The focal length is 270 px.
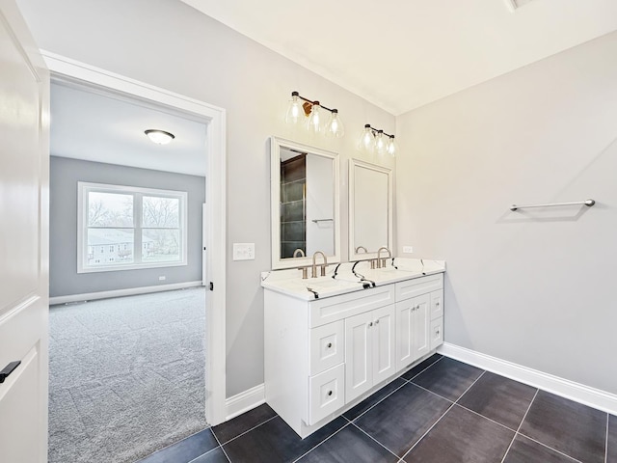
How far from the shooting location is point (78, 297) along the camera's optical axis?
4.82 meters

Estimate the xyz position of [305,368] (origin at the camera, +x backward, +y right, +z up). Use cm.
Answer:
(-159, -2, -81)

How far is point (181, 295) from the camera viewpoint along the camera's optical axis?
538 cm

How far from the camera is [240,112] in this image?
189 centimetres

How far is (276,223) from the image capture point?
2.03 metres

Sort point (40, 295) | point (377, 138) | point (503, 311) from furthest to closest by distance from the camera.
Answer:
point (377, 138), point (503, 311), point (40, 295)

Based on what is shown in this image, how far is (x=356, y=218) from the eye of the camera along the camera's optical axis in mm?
2658

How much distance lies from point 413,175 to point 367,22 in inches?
62.4

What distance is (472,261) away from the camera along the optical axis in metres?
2.53

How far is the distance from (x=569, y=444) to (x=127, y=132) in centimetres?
524

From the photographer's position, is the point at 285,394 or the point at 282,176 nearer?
the point at 285,394

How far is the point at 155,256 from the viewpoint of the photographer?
19.0ft

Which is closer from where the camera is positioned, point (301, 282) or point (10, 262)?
point (10, 262)

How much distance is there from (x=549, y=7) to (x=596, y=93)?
726 millimetres

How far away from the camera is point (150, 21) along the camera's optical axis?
1545 millimetres

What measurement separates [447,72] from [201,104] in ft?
6.93

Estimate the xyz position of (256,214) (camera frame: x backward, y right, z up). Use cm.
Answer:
(-196, -38, 12)

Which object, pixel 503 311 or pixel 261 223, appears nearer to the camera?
pixel 261 223

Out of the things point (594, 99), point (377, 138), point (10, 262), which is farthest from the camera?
point (377, 138)

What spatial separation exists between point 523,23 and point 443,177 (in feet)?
4.08

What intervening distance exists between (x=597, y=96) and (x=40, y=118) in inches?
132

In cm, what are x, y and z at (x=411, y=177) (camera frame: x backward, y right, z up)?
(-299, 114, 60)

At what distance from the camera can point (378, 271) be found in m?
2.60
